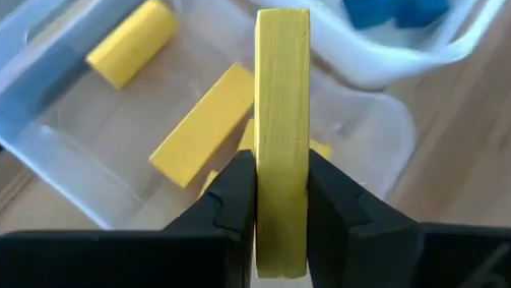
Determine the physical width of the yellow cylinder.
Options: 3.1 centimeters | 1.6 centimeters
3.1 centimeters
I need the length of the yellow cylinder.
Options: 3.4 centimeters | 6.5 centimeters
6.5 centimeters
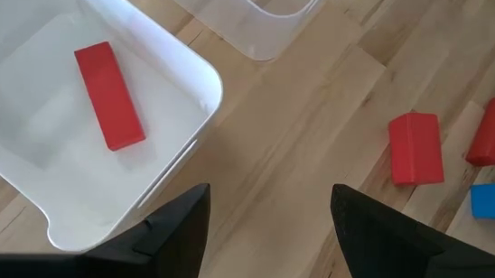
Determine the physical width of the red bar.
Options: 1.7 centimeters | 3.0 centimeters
3.0 centimeters
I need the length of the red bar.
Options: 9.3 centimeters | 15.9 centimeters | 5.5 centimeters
9.3 centimeters
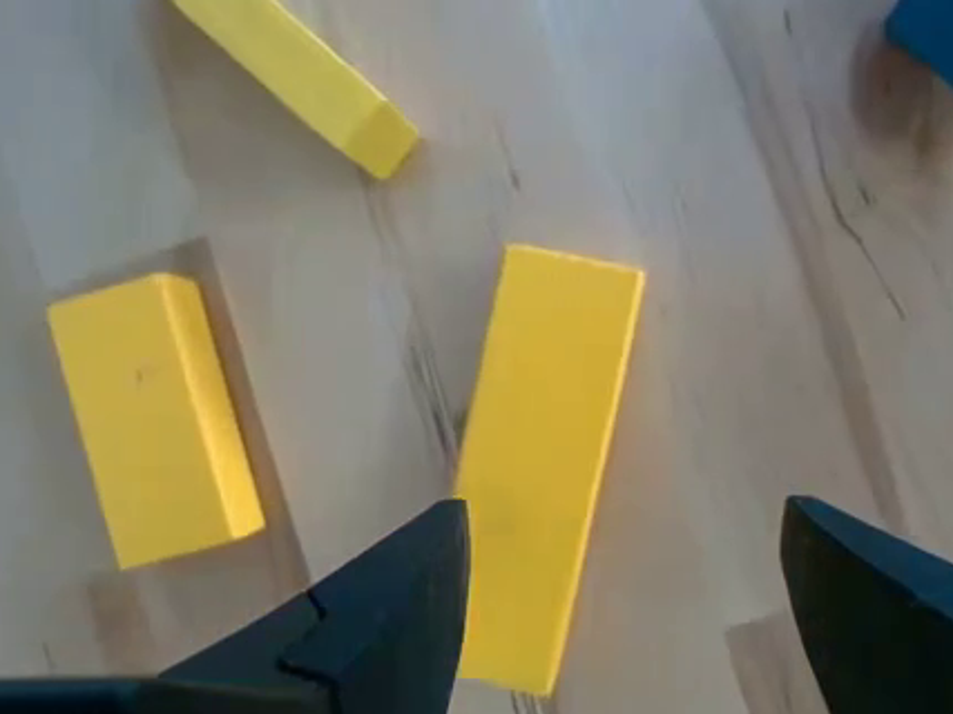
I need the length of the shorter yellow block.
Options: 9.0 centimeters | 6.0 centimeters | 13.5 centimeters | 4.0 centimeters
6.0 centimeters
